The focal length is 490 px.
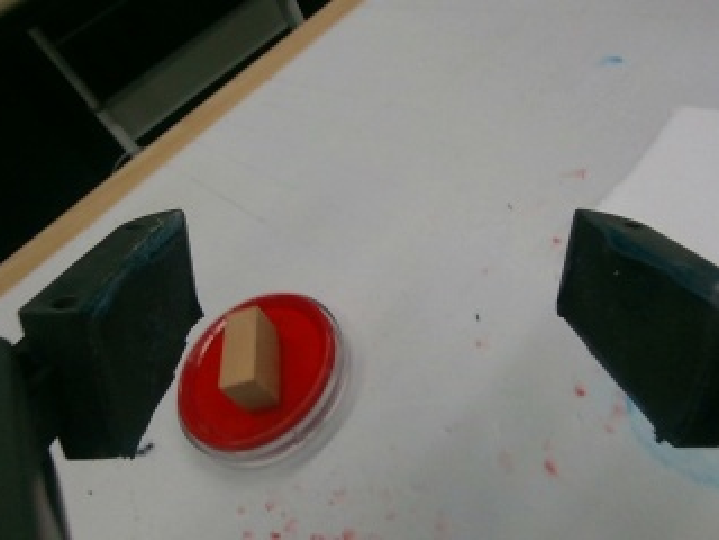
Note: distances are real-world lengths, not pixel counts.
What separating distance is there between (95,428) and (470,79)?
31.0 centimetres

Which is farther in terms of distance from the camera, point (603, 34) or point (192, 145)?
point (192, 145)

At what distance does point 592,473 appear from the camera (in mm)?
155

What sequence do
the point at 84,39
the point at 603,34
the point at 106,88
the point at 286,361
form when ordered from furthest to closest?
the point at 106,88 → the point at 84,39 → the point at 603,34 → the point at 286,361

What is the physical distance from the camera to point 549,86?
28.7 centimetres

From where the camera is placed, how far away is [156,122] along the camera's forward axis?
1.626 m

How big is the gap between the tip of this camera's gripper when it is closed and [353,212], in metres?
0.172

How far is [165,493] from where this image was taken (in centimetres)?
20.4

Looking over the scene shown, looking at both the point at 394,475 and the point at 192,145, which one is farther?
the point at 192,145

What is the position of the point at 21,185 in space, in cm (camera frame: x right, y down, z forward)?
(-107.6, -26.8, 152.6)

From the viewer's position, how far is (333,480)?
0.602 feet

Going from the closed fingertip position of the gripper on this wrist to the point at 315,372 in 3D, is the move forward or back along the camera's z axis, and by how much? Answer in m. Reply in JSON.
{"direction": "forward", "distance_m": 0.092}

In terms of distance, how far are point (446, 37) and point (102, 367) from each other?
367 mm

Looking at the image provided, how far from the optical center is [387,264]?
24.3cm

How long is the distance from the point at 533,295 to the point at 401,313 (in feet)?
0.188

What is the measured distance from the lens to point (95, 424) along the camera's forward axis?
0.072m

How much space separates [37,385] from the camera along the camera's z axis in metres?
0.066

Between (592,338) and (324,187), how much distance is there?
0.740 feet

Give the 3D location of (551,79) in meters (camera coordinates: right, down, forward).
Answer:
(0.114, -0.113, 0.290)

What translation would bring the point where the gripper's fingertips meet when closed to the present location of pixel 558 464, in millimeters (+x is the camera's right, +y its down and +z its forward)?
(62, 68, 53)

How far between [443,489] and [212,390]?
0.107 m

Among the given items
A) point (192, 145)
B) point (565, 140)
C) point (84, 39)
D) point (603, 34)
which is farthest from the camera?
point (84, 39)

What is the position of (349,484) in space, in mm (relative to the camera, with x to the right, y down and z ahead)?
(-4, 80, 180)

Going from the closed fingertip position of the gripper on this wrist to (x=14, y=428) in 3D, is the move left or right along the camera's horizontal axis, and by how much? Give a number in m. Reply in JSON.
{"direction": "left", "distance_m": 0.042}

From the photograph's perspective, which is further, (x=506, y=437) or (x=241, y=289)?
(x=241, y=289)

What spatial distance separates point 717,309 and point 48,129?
179.1 cm

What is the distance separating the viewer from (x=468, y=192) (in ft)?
0.837
